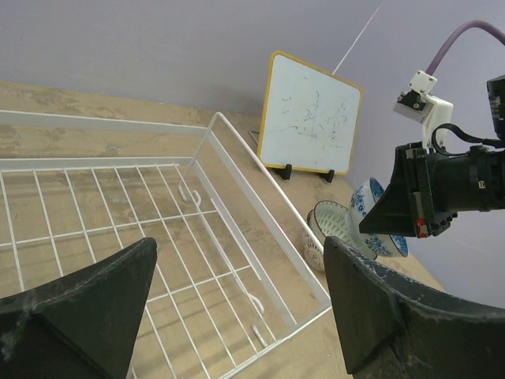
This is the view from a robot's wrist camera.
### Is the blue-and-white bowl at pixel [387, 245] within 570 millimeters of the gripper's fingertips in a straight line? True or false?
True.

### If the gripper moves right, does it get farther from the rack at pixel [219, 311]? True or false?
True.

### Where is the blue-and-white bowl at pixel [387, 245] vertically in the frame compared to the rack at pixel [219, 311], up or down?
Up.

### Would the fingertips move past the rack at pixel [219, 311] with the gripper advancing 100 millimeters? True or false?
True.

